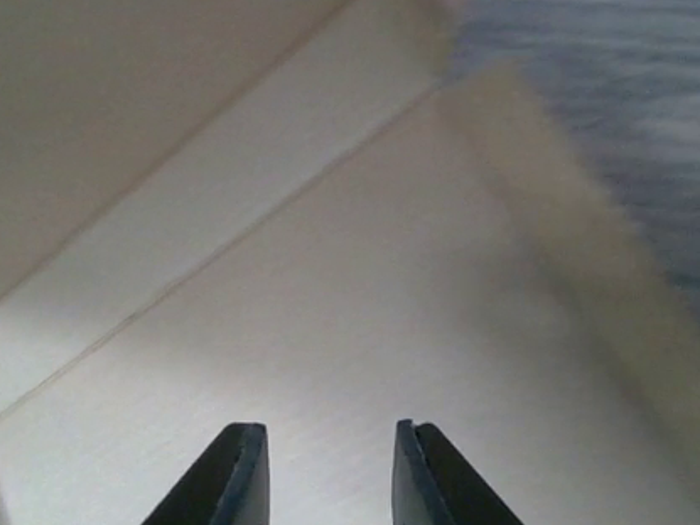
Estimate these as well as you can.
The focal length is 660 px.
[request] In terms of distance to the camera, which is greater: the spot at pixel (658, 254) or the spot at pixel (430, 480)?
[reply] Farther: the spot at pixel (658, 254)
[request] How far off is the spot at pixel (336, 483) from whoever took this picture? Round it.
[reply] That's 0.19 m.
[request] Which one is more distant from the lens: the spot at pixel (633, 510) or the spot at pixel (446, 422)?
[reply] The spot at pixel (446, 422) is more distant.
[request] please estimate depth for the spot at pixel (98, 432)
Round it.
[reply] Somewhere near 0.24 m.
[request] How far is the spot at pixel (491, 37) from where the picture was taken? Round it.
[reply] Its depth is about 0.20 m.
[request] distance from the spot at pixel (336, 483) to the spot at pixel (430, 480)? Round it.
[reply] Roughly 0.12 m.
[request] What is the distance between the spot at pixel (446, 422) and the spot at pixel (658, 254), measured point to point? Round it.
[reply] approx 0.07 m
